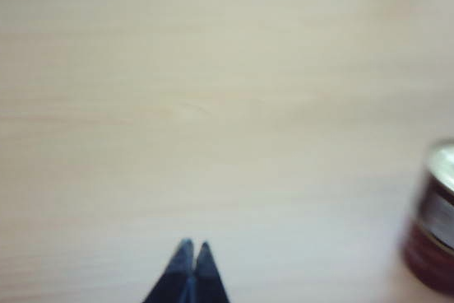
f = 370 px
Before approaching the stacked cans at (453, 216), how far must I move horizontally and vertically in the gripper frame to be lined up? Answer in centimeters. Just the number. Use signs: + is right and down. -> 12.6, 6.9
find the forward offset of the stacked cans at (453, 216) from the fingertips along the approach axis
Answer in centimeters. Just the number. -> 8.3
